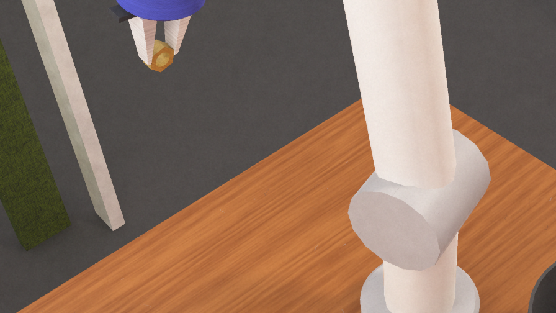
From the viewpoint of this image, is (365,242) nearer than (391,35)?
No

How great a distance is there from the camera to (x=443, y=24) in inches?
111.08

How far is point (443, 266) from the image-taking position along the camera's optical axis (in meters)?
0.795

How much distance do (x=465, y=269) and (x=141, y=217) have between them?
152.0 cm

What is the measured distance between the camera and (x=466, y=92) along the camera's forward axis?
2575 mm

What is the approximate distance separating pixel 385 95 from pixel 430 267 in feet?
0.629

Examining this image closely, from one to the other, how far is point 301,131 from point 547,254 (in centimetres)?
161.5

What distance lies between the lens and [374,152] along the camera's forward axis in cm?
72.9

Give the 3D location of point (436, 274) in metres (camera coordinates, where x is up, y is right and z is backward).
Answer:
(-0.103, 0.139, -0.799)

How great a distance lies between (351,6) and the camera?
64.0 centimetres

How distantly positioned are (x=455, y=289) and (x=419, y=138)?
0.770 ft

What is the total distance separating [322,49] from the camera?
279.1 cm

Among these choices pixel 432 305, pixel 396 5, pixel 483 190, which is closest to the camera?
pixel 396 5

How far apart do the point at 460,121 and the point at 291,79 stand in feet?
5.330

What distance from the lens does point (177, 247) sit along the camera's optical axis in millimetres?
995

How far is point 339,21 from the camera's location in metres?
2.891

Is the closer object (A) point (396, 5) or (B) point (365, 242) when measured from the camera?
(A) point (396, 5)

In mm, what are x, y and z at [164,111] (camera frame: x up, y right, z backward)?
(131, -331, -2653)

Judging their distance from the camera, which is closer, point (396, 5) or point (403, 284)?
point (396, 5)

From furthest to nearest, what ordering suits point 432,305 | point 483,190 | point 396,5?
point 432,305 → point 483,190 → point 396,5

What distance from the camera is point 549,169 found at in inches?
40.27

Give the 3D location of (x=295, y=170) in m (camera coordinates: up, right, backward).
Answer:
(-0.016, 0.021, -1.063)

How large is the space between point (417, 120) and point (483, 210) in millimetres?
337
